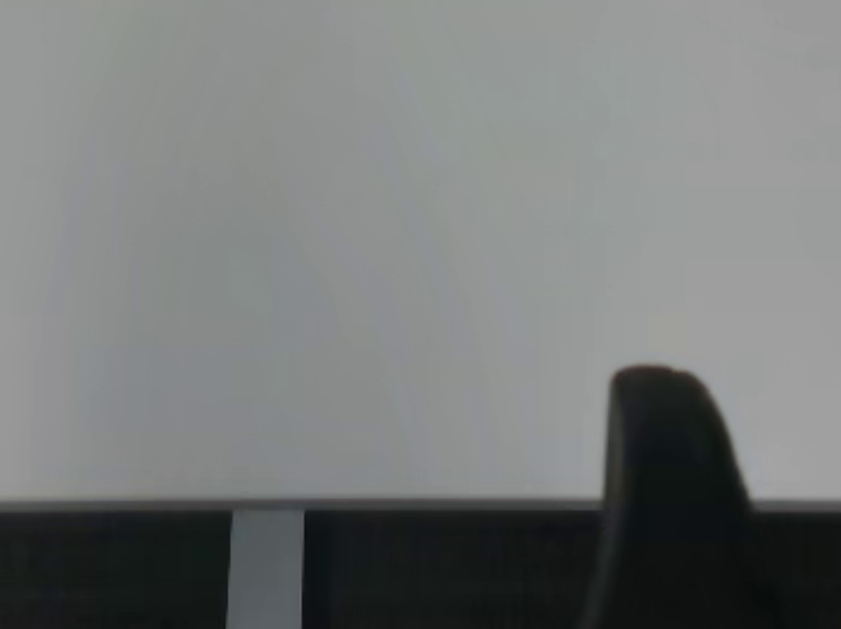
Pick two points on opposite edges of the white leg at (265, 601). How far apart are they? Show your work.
Physical span ≈ 6.2 cm
Opposite edges: (228, 600), (300, 602)
Span in pixels = √((300 − 228)² + (602 − 600)²) = 72 px
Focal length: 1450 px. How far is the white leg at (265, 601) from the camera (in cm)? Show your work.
Distance from the camera = focal length × physical span ÷ span in pixels = 1450 × 6.2 ÷ 72 = 124.9 cm
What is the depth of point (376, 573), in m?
1.29
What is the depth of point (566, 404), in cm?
47.1
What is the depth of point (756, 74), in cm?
52.1
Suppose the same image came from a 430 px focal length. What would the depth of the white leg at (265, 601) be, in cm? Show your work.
Distance from the camera = focal length × physical span ÷ span in pixels = 430 × 6.2 ÷ 72 = 37.0 cm
